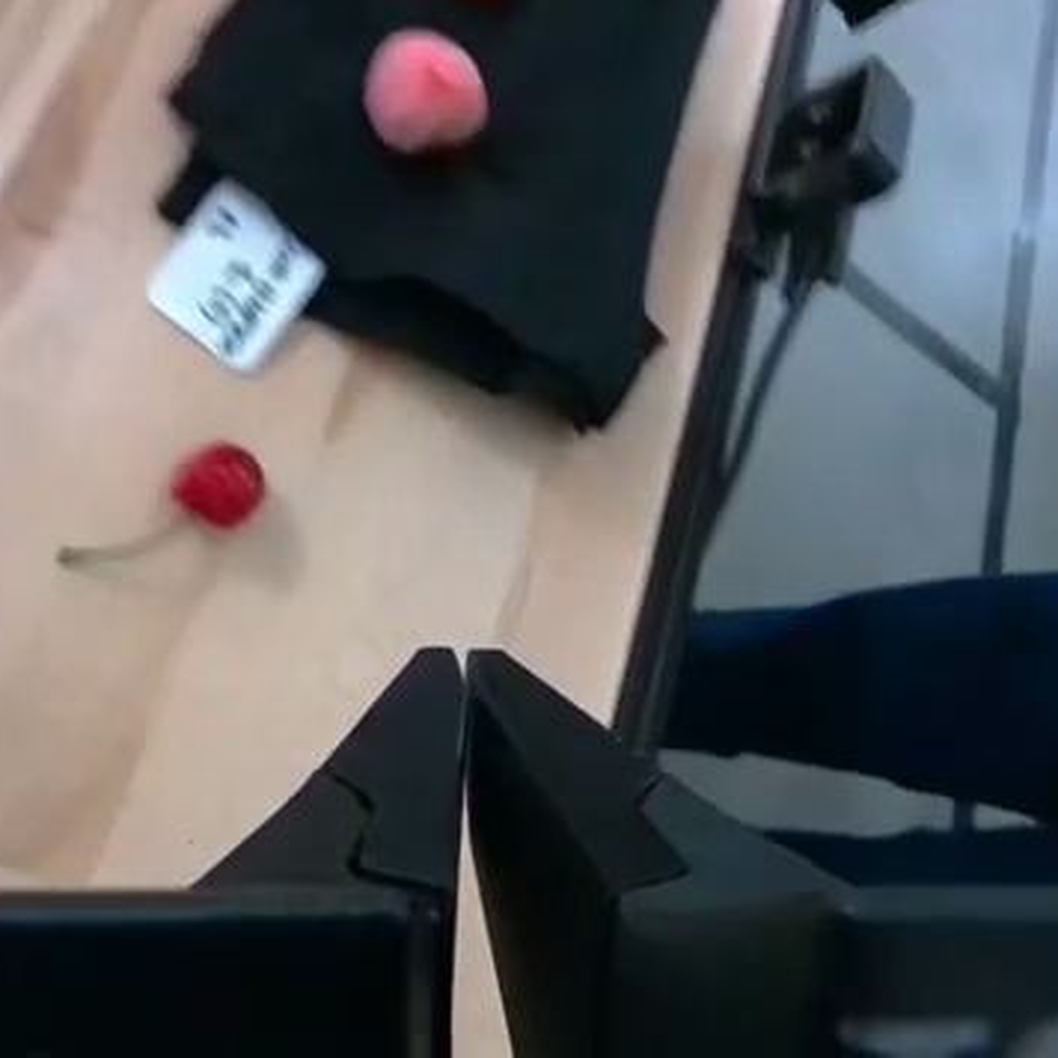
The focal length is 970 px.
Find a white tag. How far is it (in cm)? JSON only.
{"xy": [236, 286], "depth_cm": 26.9}
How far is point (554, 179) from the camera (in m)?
0.314
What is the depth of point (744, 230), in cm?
37.2
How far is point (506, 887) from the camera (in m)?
0.084
